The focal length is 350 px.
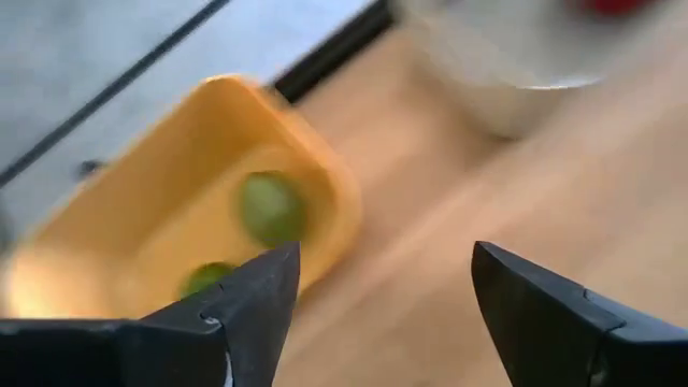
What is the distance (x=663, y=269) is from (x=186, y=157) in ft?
1.16

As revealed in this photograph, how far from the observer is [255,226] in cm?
26.9

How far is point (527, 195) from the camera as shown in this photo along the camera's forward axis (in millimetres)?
261

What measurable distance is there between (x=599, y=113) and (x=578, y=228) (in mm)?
91

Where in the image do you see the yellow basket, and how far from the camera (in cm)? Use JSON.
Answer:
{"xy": [141, 184], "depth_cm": 27.1}

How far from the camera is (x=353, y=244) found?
0.28 m

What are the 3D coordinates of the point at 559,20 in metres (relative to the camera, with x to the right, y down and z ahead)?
(0.178, -0.148, 0.288)

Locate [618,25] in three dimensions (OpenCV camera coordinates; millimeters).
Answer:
(218, -138, 277)

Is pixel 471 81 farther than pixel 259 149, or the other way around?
pixel 259 149

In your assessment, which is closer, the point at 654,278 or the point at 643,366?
the point at 643,366

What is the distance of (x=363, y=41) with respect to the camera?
0.32 metres

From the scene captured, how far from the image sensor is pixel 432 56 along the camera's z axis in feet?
0.88

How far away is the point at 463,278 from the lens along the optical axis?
0.26 meters

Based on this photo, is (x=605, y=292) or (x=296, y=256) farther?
(x=605, y=292)

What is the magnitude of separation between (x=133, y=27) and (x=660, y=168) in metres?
1.78

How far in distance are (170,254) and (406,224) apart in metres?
0.20

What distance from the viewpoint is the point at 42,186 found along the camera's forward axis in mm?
1342

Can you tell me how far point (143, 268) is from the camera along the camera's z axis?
0.988 ft
